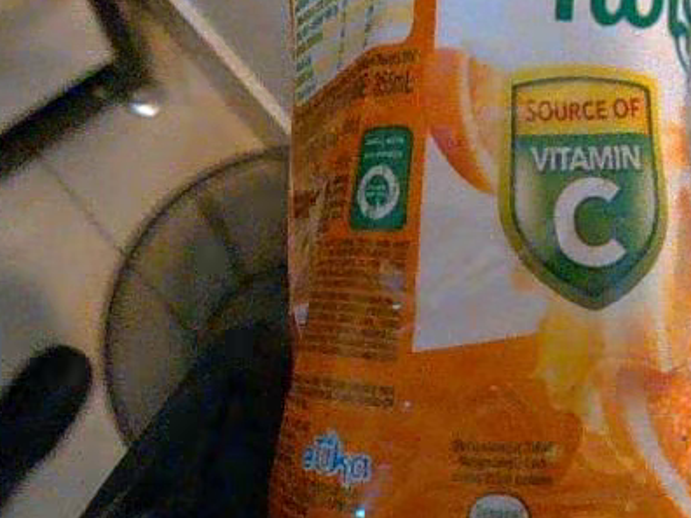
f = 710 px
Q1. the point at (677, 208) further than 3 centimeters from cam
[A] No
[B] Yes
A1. B

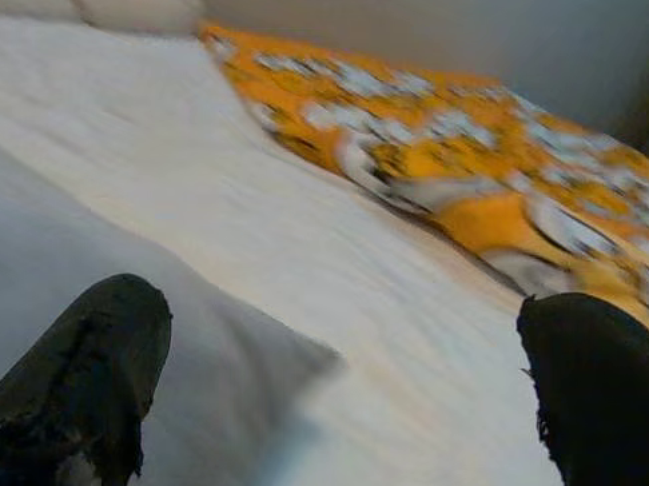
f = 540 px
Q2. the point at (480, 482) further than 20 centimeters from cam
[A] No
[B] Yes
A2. B

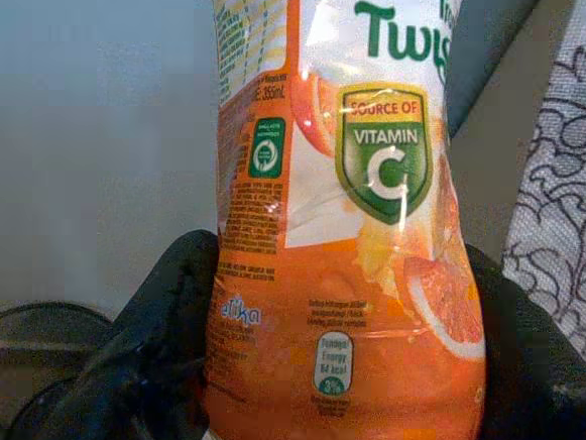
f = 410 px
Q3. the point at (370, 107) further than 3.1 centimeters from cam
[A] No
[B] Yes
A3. B

